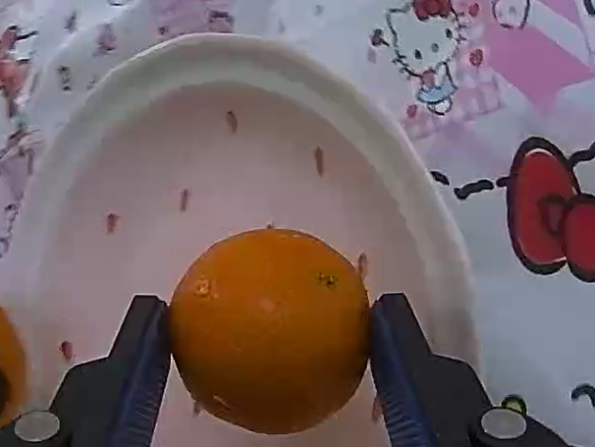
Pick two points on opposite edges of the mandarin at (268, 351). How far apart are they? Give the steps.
Actual size ~ 4.0 cm
Opposite edges: (268, 229), (268, 432)
Apparent size = 432 - 229 = 203 px
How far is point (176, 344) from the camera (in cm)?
11.5
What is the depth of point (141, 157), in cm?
22.2
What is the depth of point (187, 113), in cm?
20.7
